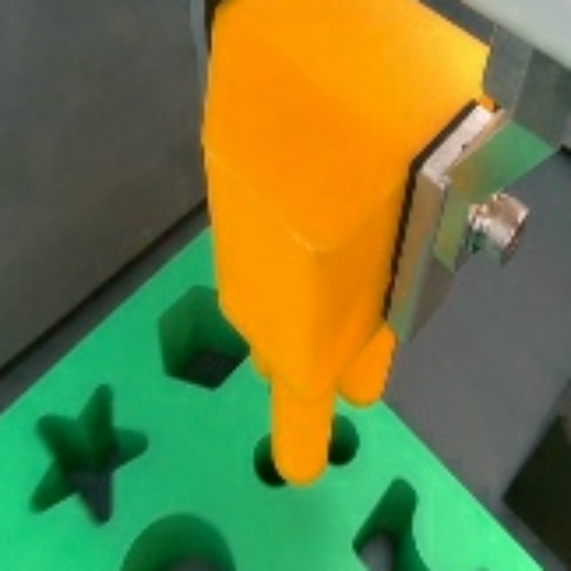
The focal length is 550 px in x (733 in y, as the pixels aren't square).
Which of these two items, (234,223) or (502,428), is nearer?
(234,223)

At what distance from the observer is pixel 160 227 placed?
0.381 meters

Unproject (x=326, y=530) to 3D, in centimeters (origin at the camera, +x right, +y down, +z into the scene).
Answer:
(1.8, 8.4, 24.7)

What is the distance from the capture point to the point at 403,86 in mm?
122

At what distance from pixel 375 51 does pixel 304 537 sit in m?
0.172

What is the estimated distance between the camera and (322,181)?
0.356 ft

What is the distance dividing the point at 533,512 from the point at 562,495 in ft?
0.089

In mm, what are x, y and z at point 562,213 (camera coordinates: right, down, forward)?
(211, -41, 423)

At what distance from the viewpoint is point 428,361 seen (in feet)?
1.158

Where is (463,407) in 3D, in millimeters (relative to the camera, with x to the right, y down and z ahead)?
(110, 57, 339)

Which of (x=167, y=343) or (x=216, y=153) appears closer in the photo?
(x=216, y=153)

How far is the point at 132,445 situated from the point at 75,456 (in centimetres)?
4.0

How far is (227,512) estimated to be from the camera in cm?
24.9

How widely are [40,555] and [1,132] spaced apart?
0.613 ft

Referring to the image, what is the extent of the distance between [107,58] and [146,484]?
21.2 cm

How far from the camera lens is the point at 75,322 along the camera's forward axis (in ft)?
1.160

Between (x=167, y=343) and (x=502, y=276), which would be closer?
(x=167, y=343)

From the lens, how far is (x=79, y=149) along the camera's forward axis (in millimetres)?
349

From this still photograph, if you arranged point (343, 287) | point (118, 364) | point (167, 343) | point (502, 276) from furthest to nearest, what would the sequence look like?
point (502, 276) → point (167, 343) → point (118, 364) → point (343, 287)

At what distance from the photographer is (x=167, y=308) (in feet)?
0.993

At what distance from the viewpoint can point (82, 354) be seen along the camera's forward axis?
0.287 metres

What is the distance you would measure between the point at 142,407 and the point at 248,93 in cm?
18.2

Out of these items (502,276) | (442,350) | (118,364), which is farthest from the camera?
(502,276)
